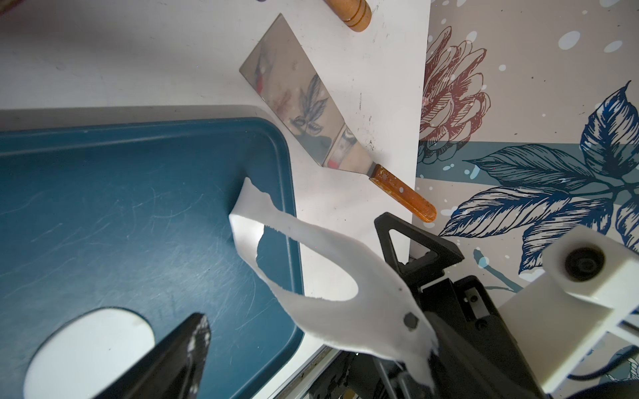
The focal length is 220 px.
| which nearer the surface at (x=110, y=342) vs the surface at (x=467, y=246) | The surface at (x=110, y=342). |
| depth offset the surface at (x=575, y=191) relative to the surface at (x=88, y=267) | 24.7cm. |
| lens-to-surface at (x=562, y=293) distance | 13.3cm. |
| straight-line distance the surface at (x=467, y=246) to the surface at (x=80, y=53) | 66.2cm. |
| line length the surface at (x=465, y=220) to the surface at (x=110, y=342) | 61.2cm. |
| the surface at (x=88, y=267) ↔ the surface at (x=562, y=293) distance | 29.0cm. |
